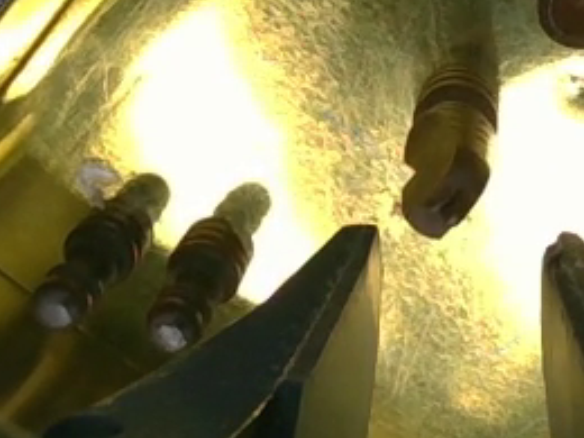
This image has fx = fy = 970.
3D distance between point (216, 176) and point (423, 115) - 0.05 m.
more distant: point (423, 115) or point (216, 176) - Point (216, 176).
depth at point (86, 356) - 0.23 m.
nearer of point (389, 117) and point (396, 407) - Point (389, 117).
